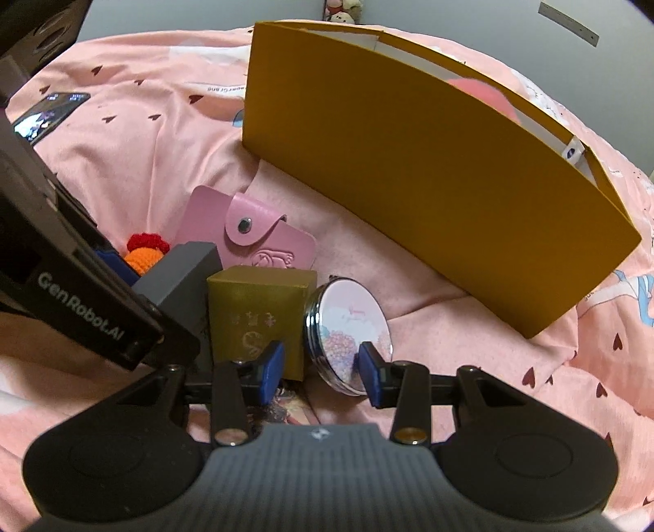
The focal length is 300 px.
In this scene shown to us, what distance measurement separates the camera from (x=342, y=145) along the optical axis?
193 millimetres

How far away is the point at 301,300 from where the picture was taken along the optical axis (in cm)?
15.7

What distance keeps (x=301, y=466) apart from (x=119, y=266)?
0.155 m

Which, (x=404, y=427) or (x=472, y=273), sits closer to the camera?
(x=404, y=427)

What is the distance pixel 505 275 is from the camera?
0.173 metres

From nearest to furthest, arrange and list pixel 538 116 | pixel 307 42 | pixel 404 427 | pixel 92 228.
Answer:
pixel 404 427 → pixel 92 228 → pixel 307 42 → pixel 538 116

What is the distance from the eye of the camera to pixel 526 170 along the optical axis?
0.420 feet

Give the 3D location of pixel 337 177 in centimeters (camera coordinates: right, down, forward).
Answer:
(1.1, -7.0, 21.2)

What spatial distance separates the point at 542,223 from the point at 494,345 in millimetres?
81

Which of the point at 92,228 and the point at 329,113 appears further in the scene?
the point at 329,113

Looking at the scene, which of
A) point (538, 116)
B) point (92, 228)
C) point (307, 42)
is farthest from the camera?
point (538, 116)

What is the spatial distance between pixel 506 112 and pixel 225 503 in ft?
0.724

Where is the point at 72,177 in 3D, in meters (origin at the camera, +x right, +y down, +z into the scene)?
(-0.179, -0.070, 0.157)

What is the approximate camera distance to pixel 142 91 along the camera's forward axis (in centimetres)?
21.3

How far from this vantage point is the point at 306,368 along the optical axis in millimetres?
172

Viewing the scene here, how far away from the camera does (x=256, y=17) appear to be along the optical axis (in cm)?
128.0

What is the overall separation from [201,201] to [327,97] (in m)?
0.113

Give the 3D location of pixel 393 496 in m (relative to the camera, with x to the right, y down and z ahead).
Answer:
(0.012, 0.036, 0.040)

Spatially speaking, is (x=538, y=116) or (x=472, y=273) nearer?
(x=472, y=273)

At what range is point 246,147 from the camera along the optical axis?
0.821 feet

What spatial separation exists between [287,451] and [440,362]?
0.453 feet

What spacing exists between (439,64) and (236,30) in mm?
566

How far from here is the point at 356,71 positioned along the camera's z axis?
153 millimetres
